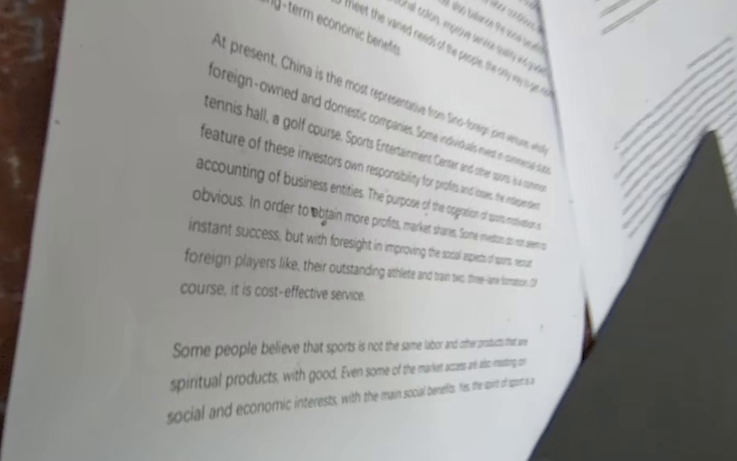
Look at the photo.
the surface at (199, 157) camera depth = 4 in.
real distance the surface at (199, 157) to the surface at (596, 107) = 7 in.
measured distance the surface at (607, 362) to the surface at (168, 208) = 8 in.
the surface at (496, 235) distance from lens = 8 in.
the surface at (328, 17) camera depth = 5 in.
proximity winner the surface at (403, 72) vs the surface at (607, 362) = The surface at (403, 72).
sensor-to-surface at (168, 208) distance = 4 in.
